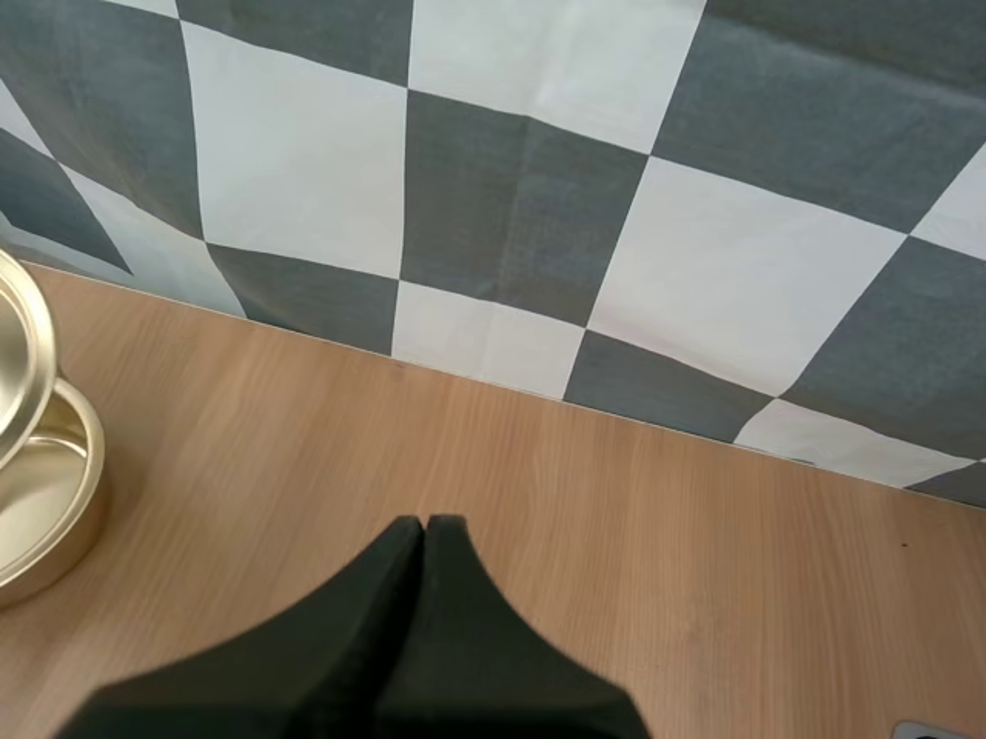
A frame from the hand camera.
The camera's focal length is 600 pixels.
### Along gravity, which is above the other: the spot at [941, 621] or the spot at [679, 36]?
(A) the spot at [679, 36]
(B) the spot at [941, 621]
(A)

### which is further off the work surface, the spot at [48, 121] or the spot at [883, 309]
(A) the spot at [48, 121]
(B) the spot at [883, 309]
(B)

